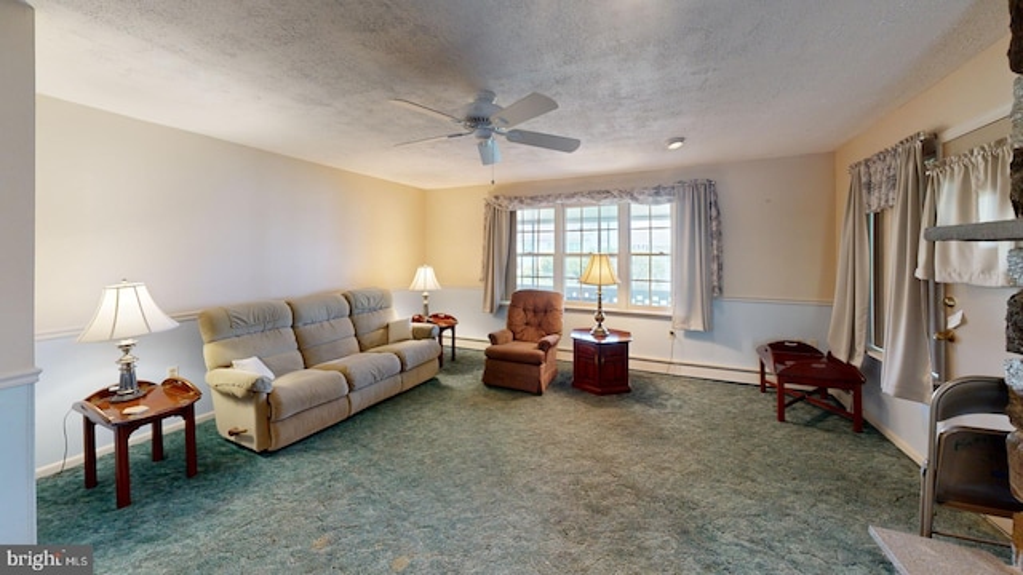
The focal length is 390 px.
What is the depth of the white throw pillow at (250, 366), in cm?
297.9
